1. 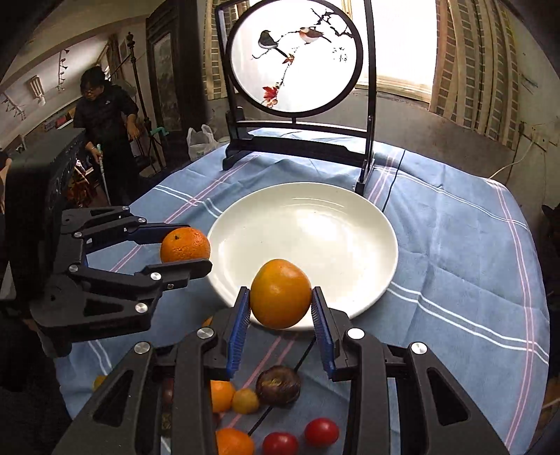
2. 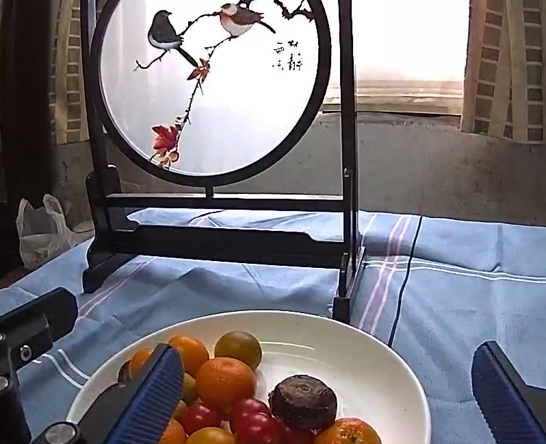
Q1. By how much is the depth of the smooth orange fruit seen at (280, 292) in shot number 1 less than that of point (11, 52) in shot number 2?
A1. 1.162 m

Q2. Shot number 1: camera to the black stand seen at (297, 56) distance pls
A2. 0.314 m

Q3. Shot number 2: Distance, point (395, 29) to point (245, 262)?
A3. 0.845 m

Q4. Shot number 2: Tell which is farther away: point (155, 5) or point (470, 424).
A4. point (155, 5)

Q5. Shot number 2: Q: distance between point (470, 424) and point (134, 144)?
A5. 0.469 m

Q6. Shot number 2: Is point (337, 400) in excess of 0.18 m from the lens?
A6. yes

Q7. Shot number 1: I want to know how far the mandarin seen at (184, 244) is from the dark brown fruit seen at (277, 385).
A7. 0.145 m

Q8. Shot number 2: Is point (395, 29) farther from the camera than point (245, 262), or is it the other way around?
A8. point (395, 29)

